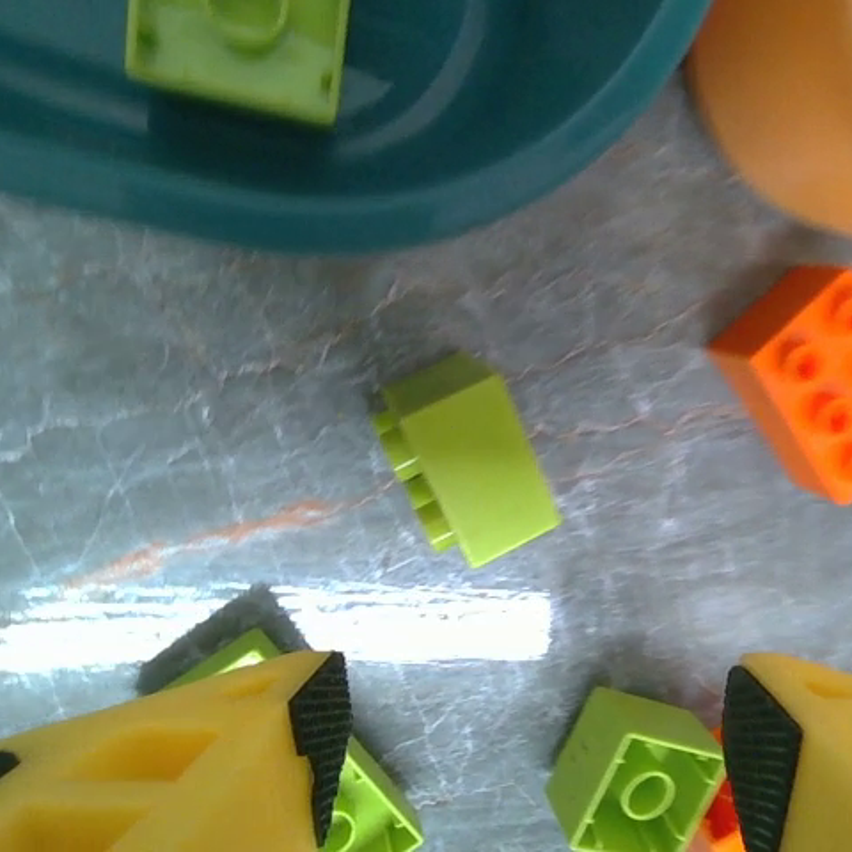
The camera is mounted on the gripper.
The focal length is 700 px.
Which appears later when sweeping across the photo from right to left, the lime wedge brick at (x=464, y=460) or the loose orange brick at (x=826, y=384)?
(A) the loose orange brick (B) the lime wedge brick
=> (B)
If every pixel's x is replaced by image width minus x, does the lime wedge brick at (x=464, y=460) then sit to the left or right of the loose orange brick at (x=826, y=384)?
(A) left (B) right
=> (B)
